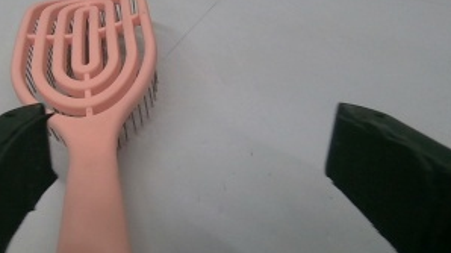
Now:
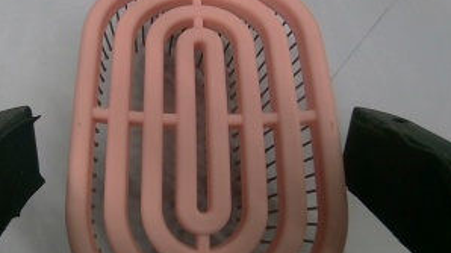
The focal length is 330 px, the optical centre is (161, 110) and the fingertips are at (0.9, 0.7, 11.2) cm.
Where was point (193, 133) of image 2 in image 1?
[80, 38]
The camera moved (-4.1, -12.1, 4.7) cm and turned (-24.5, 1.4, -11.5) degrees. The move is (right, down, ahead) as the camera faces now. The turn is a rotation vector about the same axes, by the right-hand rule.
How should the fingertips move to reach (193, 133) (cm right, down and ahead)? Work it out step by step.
Same point in image 1: (80, 38)
Lens distortion: small
With the camera's turn undone = (80, 38) rotated by (24.5, -1.4, 11.5) degrees = (88, -159)
Shift in y = -159 - 133 = -292 px
Pixels from centre = -159 - 110 = -269 px
Depth = (focal length × move down - pixels from centre × move ahead) / shift = (330 × (-12.1) - (-269) × 4.7) / (-292) = (-3993 - (-1264.3)) / (-292) = -2728.7 / (-292) = 9.3 cm
Right of the camera = (x - centre x) × depth / focal length = (193 - 161) × 9.3 / 330 = 0.9 cm
Down from the camera = (y - centre y) × depth / focal length = (133 - 110) × 9.3 / 330 = 0.6 cm
From the fingertips = (right, down, depth) - fingertips = (0.9, 0.6, 9.3) - (0.9, 0.7, 11.2) = (0.0, -0.1, -1.9) cm
Is that point where the fingertips would close? yes
